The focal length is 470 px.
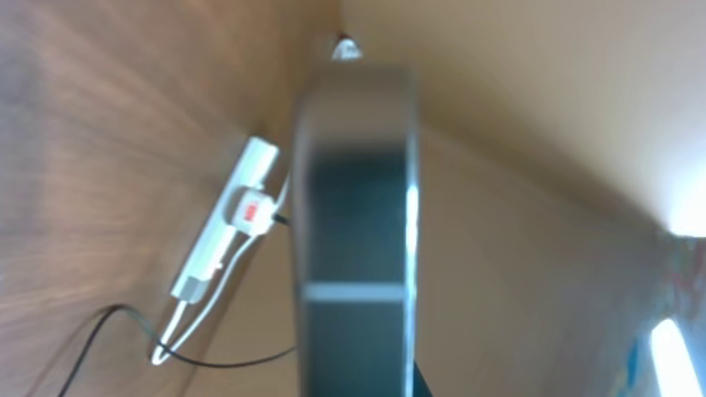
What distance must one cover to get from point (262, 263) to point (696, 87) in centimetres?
74.8

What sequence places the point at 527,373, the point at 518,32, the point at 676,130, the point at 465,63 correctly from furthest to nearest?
the point at 527,373 → the point at 465,63 → the point at 676,130 → the point at 518,32

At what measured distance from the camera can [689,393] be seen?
6.833 feet

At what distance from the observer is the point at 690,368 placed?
6.981 feet

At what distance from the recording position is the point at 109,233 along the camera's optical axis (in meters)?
0.328

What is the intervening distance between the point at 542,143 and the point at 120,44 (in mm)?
657

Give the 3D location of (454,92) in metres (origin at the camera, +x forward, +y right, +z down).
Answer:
(0.731, 0.159, -0.165)

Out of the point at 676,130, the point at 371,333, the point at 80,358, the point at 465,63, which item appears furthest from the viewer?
the point at 465,63

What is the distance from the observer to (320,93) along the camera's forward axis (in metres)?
0.052

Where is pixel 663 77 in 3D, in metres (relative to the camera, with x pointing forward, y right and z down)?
(0.447, 0.302, -0.118)

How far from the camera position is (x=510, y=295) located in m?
0.928

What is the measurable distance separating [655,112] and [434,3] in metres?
0.275

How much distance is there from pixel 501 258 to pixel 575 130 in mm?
357

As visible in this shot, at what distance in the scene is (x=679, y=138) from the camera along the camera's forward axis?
0.539 meters

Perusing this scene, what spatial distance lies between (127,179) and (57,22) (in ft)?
0.436

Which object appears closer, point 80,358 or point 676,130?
point 80,358

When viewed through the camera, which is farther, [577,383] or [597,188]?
[577,383]

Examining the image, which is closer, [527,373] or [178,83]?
[178,83]

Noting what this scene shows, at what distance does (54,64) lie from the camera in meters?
0.210

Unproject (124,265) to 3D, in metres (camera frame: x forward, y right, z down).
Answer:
(0.372, -0.177, 0.052)

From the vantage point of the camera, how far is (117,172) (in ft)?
0.981

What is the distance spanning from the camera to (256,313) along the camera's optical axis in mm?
930

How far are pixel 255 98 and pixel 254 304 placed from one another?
0.549 metres
